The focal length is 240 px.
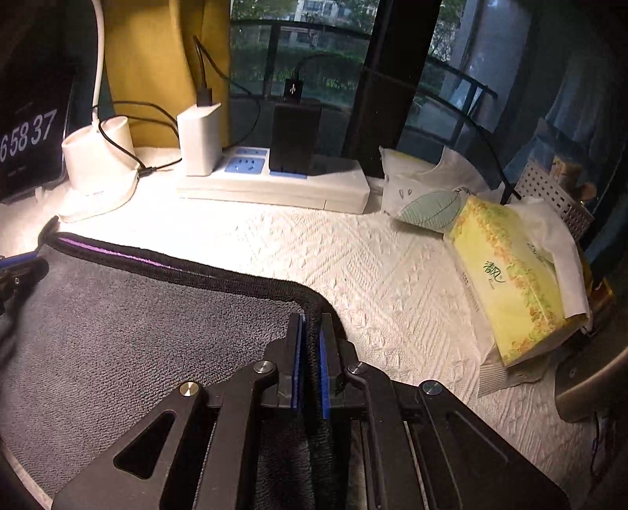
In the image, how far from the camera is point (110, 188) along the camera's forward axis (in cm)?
18.3

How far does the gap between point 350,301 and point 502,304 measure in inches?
4.11

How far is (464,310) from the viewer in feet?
0.536

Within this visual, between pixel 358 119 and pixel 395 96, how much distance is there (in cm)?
6.6

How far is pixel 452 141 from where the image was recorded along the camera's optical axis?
1.572 metres

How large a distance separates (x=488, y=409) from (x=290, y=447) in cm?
13.3

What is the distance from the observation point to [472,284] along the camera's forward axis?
15.2cm

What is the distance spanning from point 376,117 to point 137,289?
34.6 cm

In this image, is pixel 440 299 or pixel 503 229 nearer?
pixel 503 229

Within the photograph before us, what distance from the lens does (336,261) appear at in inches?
7.05

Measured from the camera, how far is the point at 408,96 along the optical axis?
0.871 feet

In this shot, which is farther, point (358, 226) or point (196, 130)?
point (358, 226)

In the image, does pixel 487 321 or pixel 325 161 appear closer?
pixel 487 321

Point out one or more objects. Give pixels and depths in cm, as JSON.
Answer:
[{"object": "towel", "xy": [137, 313], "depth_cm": 11.3}, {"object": "power strip", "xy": [274, 180], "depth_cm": 20.1}, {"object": "yellow tissue pack", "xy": [510, 274], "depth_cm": 11.1}]

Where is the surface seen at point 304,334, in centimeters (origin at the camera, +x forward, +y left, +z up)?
(12.1, 0.3, -4.0)

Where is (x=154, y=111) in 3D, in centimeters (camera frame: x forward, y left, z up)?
(19.2, 17.4, 16.2)

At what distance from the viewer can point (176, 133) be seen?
225 mm

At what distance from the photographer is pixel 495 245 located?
12.8 cm
